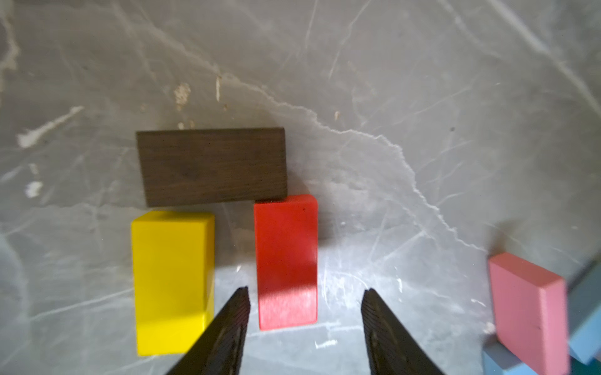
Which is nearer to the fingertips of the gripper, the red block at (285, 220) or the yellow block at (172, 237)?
The red block is nearer.
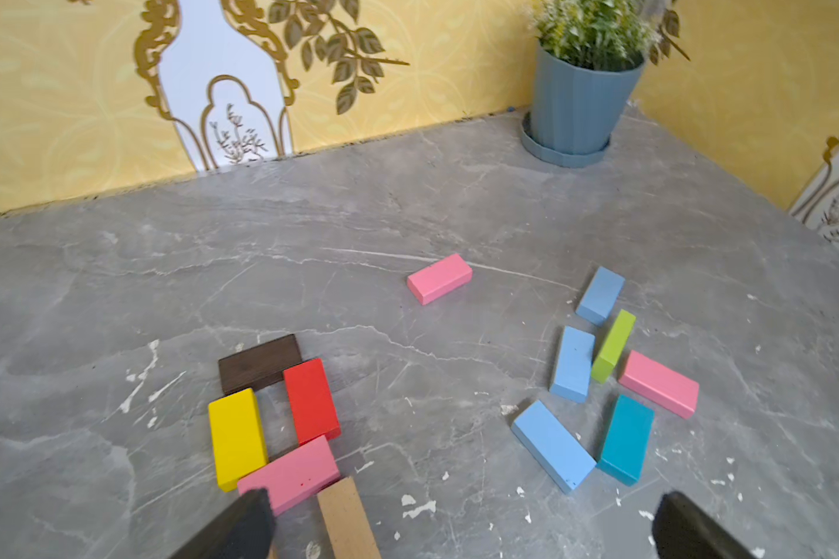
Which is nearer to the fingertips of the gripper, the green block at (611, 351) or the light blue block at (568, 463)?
The light blue block is nearer.
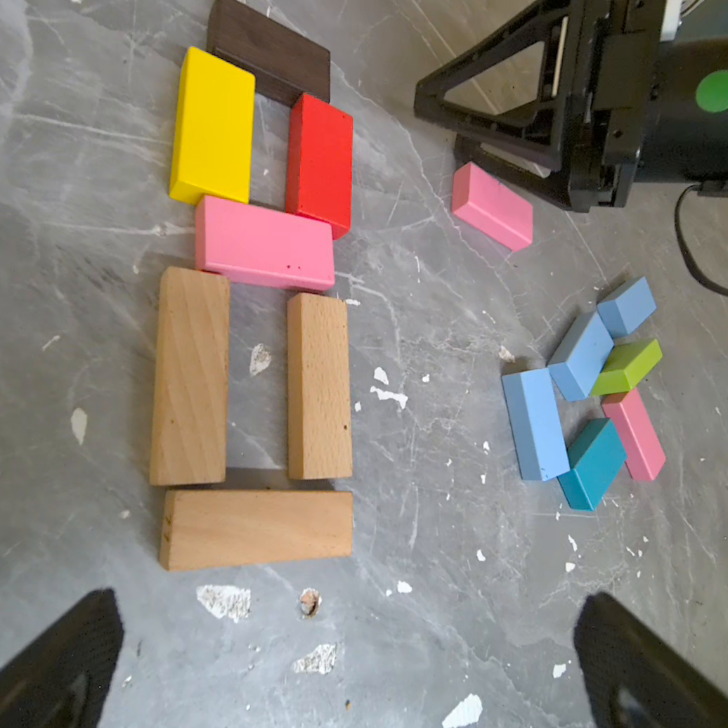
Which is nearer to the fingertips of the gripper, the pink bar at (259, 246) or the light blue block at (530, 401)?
The pink bar is nearer.
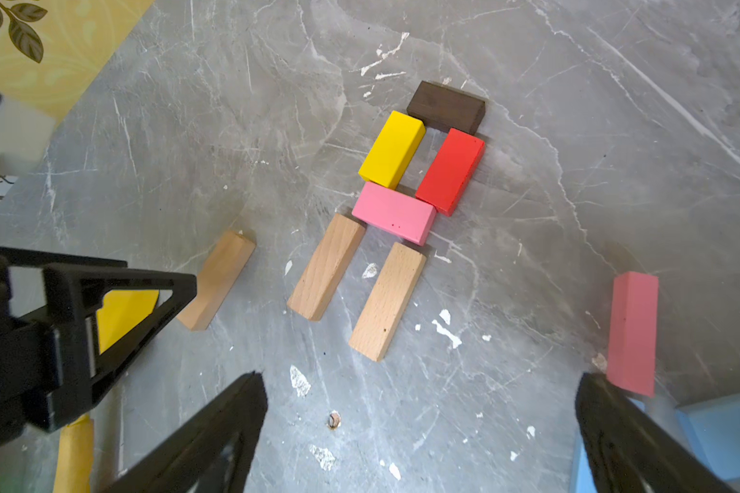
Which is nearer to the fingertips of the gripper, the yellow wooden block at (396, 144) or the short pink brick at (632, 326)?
The short pink brick is nearer.
